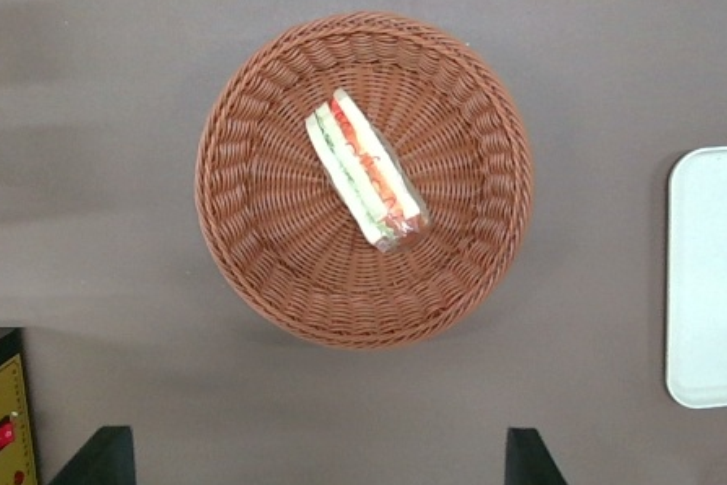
<question>Measured from the gripper fingertips, where does the sandwich sit? Use inches and the camera axes x right, y down, z forward, and give x, y, z.</question>
<answer>(0.3, -4.1, 13.3)</answer>
